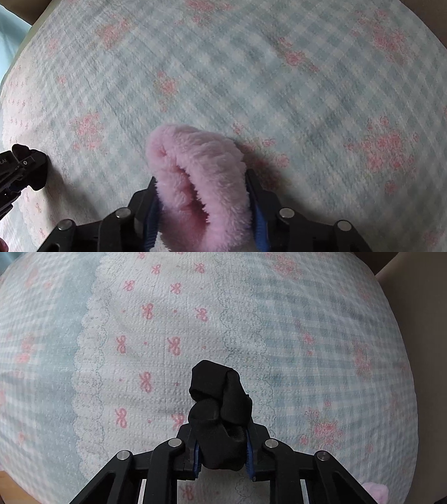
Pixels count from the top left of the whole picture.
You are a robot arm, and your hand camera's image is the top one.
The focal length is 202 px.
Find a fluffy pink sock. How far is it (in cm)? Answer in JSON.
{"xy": [202, 191], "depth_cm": 9.1}
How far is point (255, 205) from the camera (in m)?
0.086
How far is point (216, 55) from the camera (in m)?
0.152
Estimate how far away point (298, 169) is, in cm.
11.7
